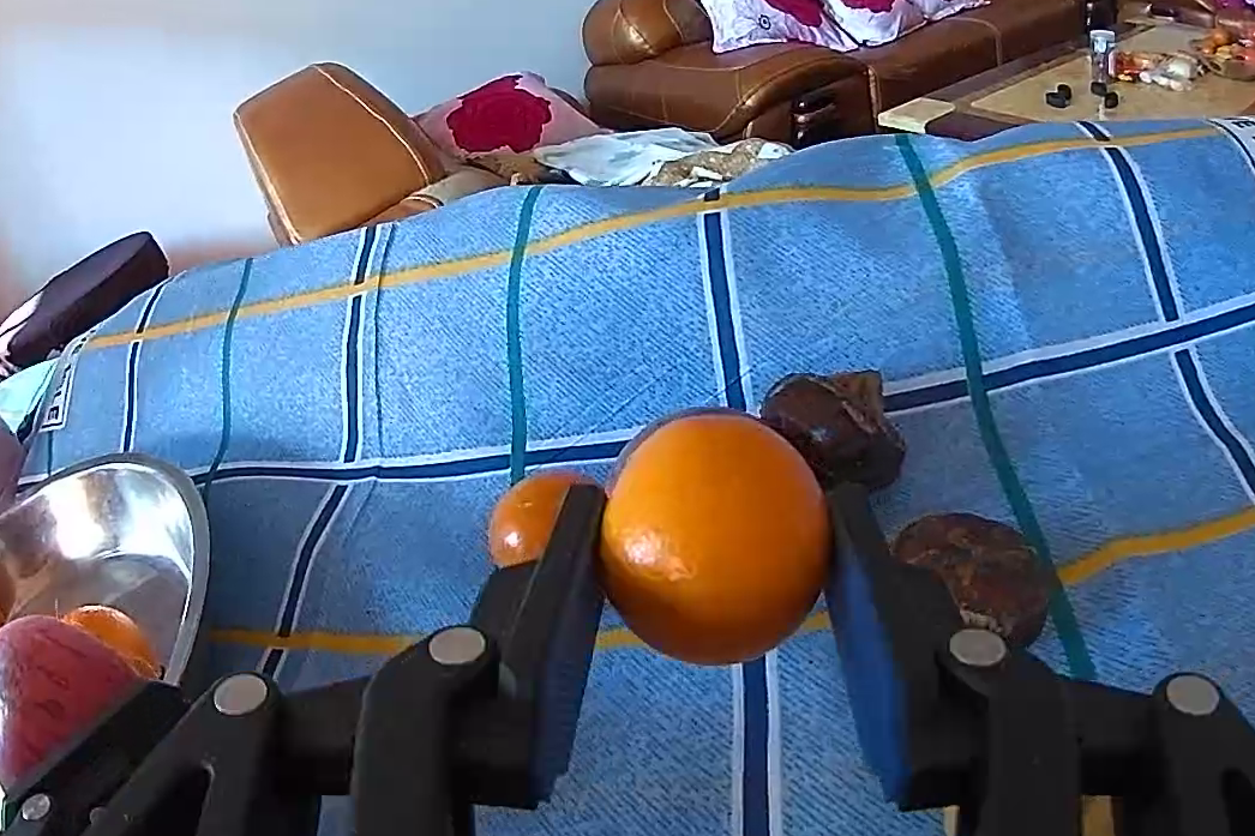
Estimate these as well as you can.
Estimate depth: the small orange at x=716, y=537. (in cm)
9.7 cm.
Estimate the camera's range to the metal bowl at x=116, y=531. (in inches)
9.5 in.
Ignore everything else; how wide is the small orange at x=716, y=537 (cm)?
3.3 cm.
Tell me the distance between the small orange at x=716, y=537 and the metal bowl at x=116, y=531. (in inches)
12.2 in.
